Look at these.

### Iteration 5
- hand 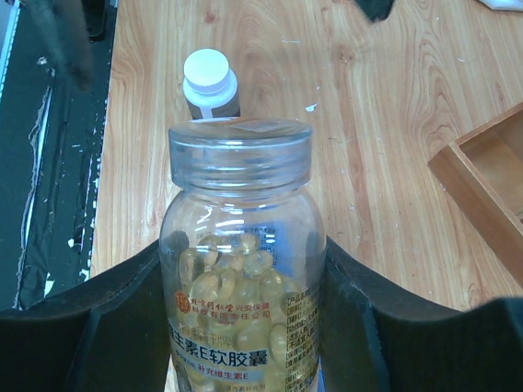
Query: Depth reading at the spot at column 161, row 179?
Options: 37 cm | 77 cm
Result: 37 cm

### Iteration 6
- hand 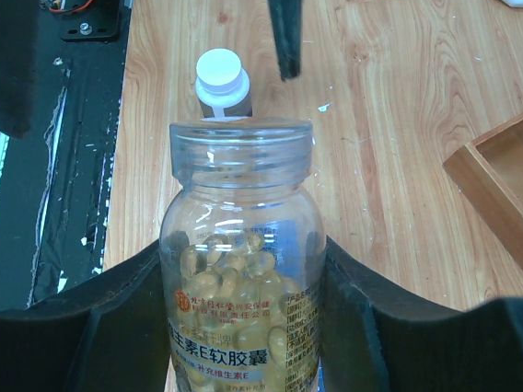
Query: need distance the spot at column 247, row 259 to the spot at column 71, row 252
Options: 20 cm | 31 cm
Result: 31 cm

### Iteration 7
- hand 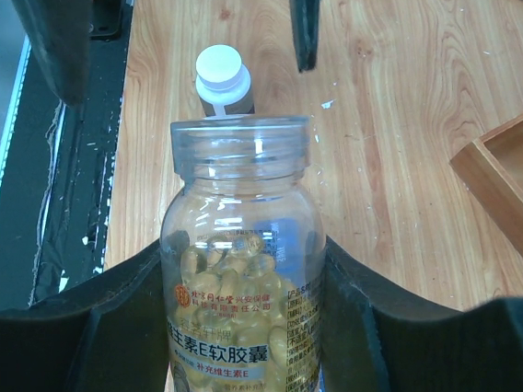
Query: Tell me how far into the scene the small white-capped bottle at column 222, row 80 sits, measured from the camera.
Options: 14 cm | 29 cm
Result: 29 cm
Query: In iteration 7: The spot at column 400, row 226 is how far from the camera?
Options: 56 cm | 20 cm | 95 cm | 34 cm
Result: 34 cm

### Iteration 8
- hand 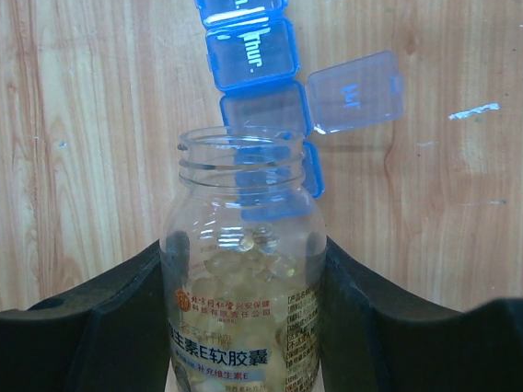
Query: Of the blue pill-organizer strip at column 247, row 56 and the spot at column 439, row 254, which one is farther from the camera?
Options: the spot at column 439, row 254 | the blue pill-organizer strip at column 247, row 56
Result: the spot at column 439, row 254
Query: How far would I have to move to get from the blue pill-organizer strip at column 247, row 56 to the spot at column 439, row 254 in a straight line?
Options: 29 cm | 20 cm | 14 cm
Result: 14 cm

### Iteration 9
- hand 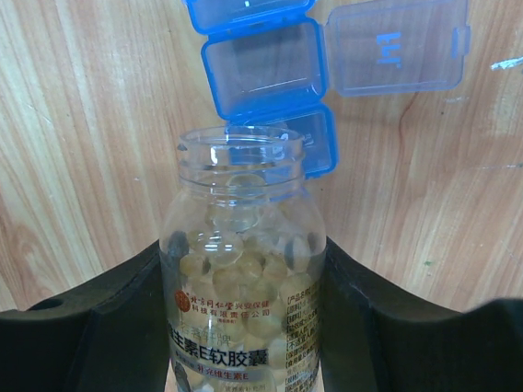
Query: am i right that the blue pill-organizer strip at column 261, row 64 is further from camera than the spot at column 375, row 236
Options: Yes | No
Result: No
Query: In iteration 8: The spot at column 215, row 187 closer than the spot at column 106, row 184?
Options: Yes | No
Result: Yes
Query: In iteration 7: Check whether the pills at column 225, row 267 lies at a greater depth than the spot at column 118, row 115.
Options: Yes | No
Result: No
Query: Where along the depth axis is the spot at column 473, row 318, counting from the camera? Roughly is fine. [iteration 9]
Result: 4 cm
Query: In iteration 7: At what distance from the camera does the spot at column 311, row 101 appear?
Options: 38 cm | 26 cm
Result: 38 cm
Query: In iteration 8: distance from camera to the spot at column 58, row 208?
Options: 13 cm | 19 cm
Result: 19 cm
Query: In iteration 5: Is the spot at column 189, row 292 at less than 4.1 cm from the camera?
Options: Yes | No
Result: No
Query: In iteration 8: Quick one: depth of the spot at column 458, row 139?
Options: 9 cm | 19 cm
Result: 19 cm
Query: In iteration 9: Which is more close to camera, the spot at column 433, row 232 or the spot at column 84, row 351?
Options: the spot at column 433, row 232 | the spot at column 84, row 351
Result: the spot at column 84, row 351
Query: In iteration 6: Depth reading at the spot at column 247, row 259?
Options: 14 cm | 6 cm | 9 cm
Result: 9 cm
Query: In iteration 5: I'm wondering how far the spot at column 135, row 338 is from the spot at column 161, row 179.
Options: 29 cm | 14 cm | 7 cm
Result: 29 cm
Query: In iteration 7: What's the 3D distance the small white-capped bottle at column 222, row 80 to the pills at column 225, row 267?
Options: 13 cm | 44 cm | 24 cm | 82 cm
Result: 24 cm
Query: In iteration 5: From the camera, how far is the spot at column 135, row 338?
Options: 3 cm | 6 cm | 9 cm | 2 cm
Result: 9 cm
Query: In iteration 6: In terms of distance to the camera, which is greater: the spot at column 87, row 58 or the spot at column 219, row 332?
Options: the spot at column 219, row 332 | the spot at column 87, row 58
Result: the spot at column 87, row 58
